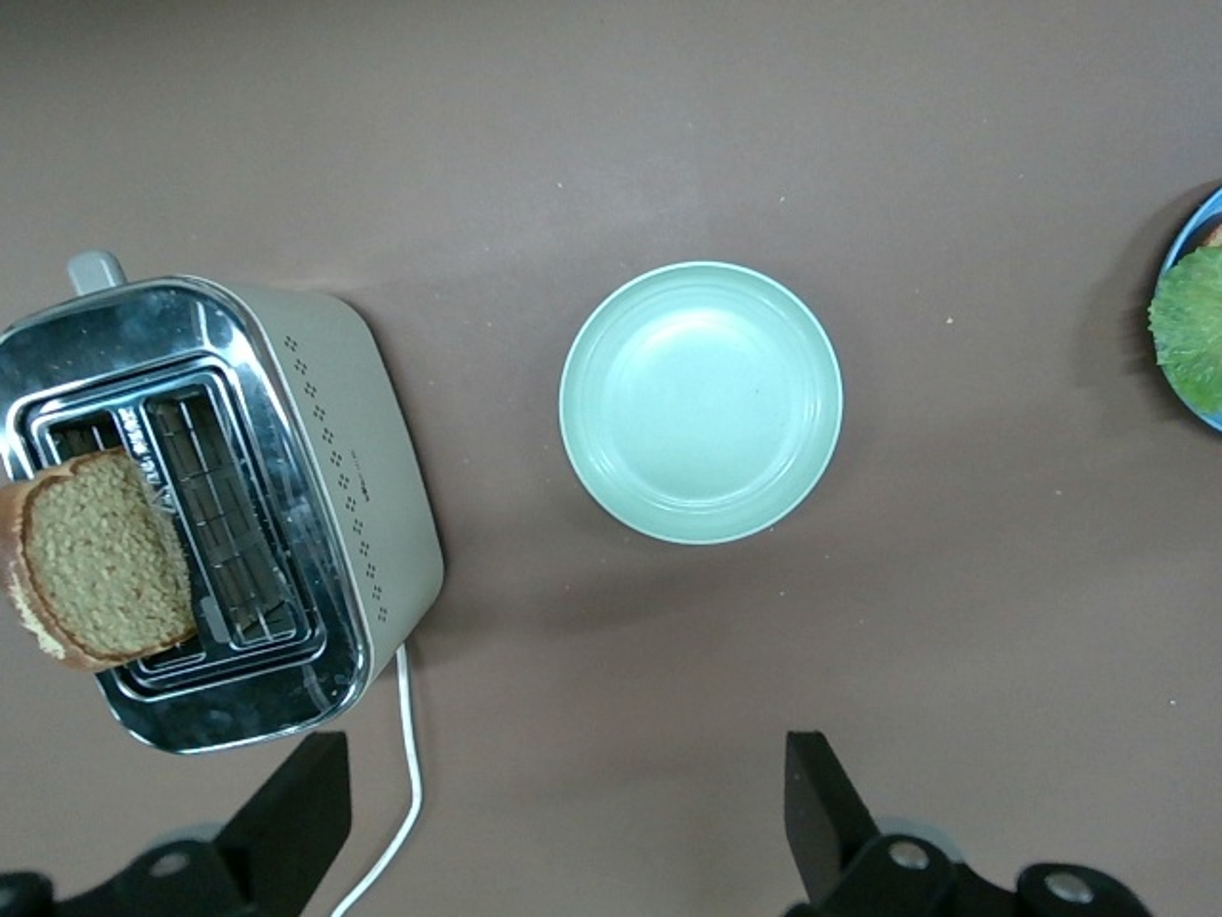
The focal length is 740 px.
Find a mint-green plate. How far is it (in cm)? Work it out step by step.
Position in the image: (701, 400)
Endpoints: (558, 404), (842, 404)
Apparent size = 842 − 558 = 284 px
Real size ≈ 20.0 cm
Depth = focal length × real size / apparent size = 740 × 20.0 / 284 = 52.1 cm
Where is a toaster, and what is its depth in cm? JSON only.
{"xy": [354, 478], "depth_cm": 42.4}
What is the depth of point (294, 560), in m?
0.384
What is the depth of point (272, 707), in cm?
39.7
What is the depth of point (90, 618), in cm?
35.4
